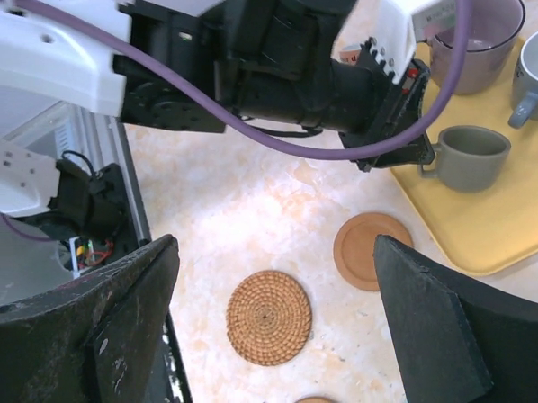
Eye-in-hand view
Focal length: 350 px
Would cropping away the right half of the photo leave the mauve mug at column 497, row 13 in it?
No
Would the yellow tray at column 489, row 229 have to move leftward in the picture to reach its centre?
Yes
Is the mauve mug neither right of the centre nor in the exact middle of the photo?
No
